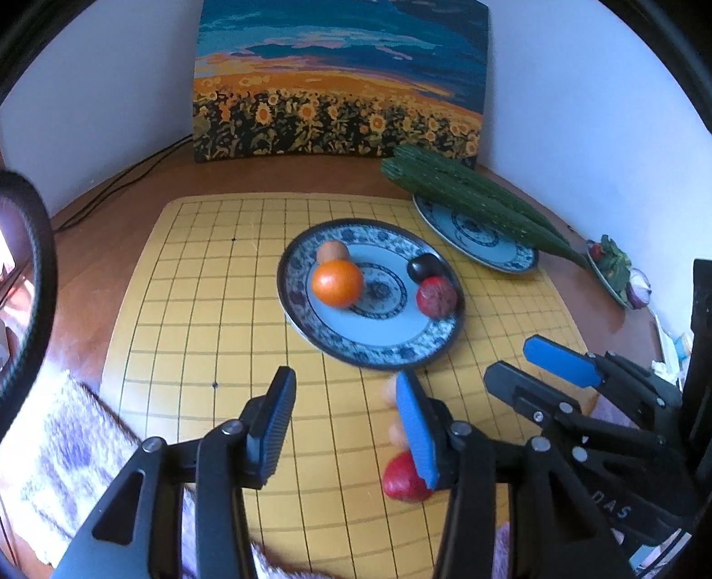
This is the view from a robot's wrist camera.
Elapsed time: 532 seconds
How far is the small tan fruit seen at (331, 251) from me, looking through this camera? Roughly is fine.
about 8 inches

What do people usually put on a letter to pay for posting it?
A postage stamp

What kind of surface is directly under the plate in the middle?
A yellowish board with grid lines

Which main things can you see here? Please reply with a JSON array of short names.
["painting", "patterned plates", "orange fruit", "round red items", "dark oval item", "long green vegetables", "grid board", "fluffy cloth", "robot grippers"]

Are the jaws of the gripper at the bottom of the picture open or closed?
Open

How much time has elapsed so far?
532 seconds

